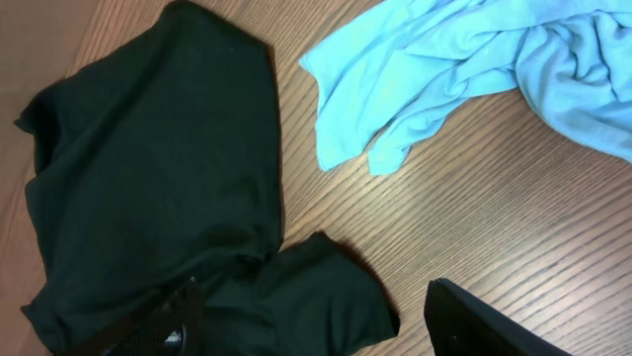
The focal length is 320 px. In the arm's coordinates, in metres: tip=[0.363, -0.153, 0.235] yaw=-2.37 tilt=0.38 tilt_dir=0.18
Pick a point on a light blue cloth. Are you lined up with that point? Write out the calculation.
Light blue cloth: pixel (427, 53)
Spot straight below the gripper: (391, 164)
Offset right in the image ~ 0.025 m
Offset up in the image ~ 0.096 m
Image right, in the arm's axes = (cos(yaw), sin(yaw)) = (cos(-2.37), sin(-2.37)) = (-0.717, -0.697)
Image up, in the arm's axes = (-sin(yaw), cos(yaw)) = (0.697, -0.717)
Move = offset right * image right + offset up * image up = 0.025 * (-0.717, -0.697) + 0.096 * (0.697, -0.717) = (0.049, -0.086) m
Goal = tip + move = (0.363, -0.153) + (0.049, -0.086) = (0.412, -0.239) m
Distance to move = sqrt(0.049**2 + (-0.086)**2) = 0.099 m
Lined up (within 0.02 m)? 0.099 >= 0.02, so no
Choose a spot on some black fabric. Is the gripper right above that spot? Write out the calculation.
Black fabric: pixel (154, 188)
Spot straight below the gripper: (391, 164)
Offset right in the image ~ -0.314 m
Offset up in the image ~ -0.057 m
Image right, in the arm's axes = (cos(yaw), sin(yaw)) = (cos(-2.37), sin(-2.37)) = (-0.717, -0.697)
Image up, in the arm's axes = (-sin(yaw), cos(yaw)) = (0.697, -0.717)
Move = offset right * image right + offset up * image up = -0.314 * (-0.717, -0.697) + (-0.057) * (0.697, -0.717) = (0.185, 0.260) m
Goal = tip + move = (0.363, -0.153) + (0.185, 0.260) = (0.548, 0.107) m
Distance to move = sqrt(0.185**2 + 0.260**2) = 0.319 m
Lined up (within 0.02 m)? 0.319 >= 0.02, so no
